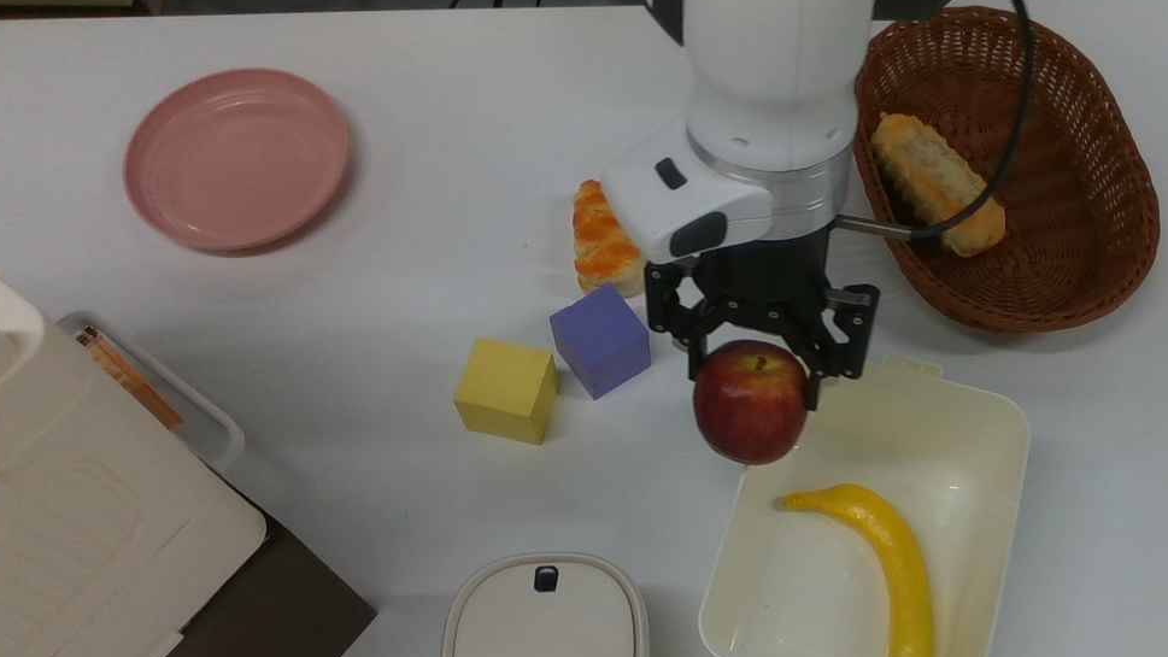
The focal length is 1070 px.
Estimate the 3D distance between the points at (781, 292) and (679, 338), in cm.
11.1
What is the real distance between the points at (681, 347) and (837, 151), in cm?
21.5
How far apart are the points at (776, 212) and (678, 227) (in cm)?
5.2
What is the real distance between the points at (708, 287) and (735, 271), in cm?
5.8
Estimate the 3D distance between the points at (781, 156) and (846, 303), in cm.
13.9
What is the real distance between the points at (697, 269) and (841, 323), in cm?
9.2
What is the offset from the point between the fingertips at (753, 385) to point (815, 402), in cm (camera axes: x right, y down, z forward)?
4.0, 1.1, -1.8
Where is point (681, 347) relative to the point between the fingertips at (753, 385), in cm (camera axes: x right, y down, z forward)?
-4.8, -2.4, -1.9
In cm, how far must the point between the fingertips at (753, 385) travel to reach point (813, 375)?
5.8
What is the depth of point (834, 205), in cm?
55.7
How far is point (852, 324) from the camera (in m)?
0.630
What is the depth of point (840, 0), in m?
0.455
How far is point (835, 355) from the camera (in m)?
0.673
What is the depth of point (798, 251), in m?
0.576
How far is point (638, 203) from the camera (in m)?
0.535
